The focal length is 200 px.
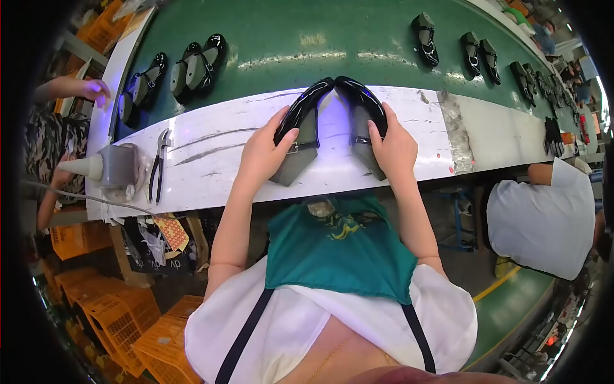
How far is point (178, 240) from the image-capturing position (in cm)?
49.5

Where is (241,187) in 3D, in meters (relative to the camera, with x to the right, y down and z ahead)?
(-0.132, -0.003, 0.309)

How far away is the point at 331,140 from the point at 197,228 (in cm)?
58.1

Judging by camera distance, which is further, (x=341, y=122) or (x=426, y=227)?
(x=341, y=122)

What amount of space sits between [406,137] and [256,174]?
27.1 cm

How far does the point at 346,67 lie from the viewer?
471 millimetres

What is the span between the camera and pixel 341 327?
0.185 metres

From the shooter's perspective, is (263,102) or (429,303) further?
(263,102)

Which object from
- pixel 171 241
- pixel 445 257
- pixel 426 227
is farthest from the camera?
pixel 445 257

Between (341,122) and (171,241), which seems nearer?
(341,122)

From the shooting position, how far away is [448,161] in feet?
1.408

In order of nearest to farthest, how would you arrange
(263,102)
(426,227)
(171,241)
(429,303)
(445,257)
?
(429,303) < (426,227) < (263,102) < (171,241) < (445,257)

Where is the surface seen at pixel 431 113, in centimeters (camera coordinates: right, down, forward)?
(29.6, -20.0, 43.2)

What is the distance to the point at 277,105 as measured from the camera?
0.405 meters

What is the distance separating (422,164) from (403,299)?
32.1 centimetres

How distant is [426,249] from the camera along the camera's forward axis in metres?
0.354

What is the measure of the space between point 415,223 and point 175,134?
1.949ft

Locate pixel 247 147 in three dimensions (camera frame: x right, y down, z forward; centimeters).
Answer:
(-12.6, -7.4, 32.0)

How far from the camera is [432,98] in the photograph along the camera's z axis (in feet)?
1.426

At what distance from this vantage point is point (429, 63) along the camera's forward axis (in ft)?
1.635

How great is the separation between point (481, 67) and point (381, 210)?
79.4 centimetres

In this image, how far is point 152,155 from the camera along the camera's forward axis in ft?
1.201

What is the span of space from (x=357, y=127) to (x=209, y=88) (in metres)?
0.419
